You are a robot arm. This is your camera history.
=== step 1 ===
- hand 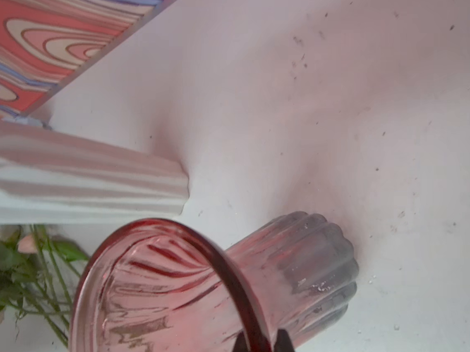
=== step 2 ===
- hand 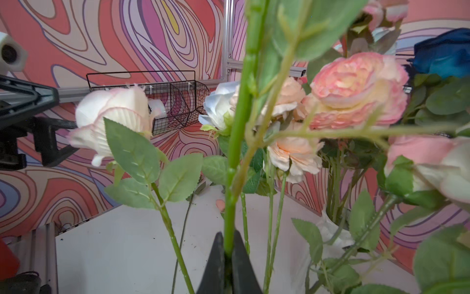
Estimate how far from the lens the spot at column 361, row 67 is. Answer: 13.6 cm
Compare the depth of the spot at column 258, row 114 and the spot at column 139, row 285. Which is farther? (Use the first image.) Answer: the spot at column 258, row 114
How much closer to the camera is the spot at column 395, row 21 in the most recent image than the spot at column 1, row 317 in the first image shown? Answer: 44.6 cm
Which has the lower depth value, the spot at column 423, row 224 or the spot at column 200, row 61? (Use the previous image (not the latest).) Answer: the spot at column 423, row 224
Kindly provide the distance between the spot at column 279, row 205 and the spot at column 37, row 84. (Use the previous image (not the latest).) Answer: 56.9 cm
